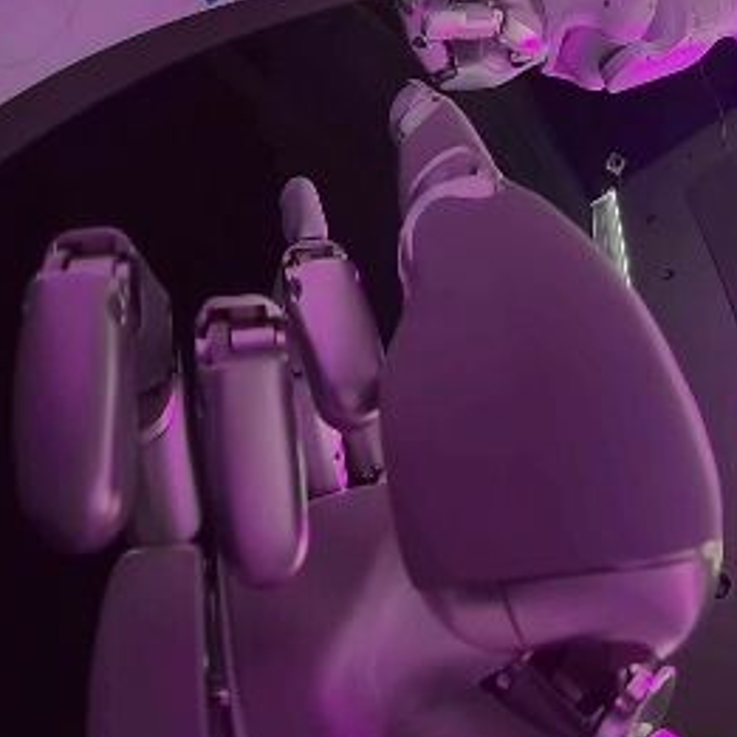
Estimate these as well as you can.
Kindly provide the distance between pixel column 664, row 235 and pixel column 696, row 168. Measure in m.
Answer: 0.54
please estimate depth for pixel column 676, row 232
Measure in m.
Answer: 1.64
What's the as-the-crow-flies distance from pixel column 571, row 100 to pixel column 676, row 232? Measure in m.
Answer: 1.02
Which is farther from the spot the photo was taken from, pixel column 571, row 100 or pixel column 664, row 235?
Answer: pixel column 571, row 100
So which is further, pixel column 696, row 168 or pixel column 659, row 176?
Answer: pixel column 659, row 176
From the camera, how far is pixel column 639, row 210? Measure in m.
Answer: 1.96
